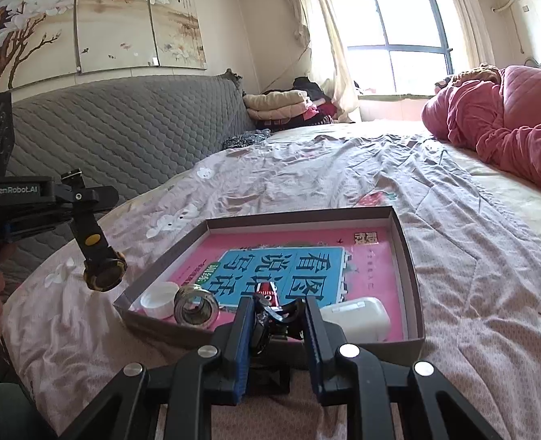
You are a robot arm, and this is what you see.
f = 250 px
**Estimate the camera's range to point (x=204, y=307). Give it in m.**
0.218

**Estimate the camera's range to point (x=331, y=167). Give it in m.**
0.626

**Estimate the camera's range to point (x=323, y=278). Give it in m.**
0.253

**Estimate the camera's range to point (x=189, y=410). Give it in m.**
0.049

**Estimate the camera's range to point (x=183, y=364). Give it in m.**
0.067

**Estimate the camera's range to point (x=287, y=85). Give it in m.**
2.554

